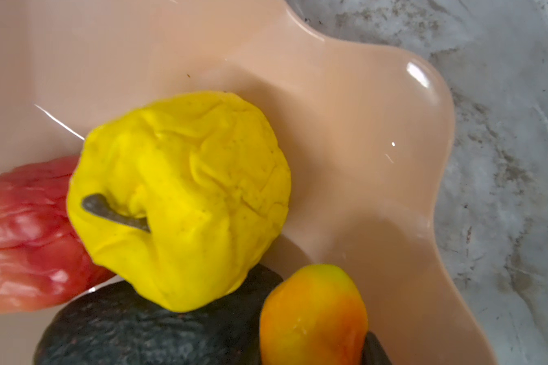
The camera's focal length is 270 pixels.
The gripper is over the orange-yellow oblong fruit at <315, 316> and must go to the dark oval fruit at <125, 357>. Which way across the image should it move, right or left?
Answer:
Left
If you cut the photo vertically between the orange-yellow oblong fruit at <315, 316> and the dark oval fruit at <125, 357>, would the dark oval fruit at <125, 357> be on the right-hand piece?
Answer:
No
